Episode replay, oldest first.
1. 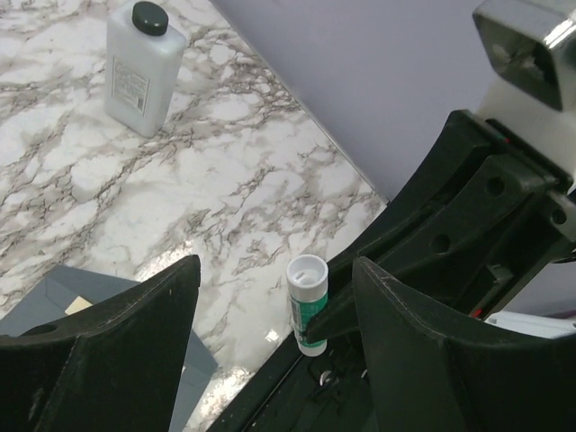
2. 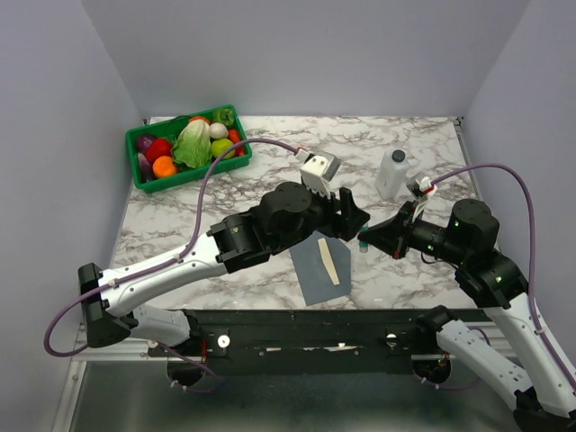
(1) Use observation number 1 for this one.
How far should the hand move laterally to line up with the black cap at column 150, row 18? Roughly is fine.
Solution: The side-to-side move that centers the gripper on the black cap at column 150, row 18 is 5 inches to the left.
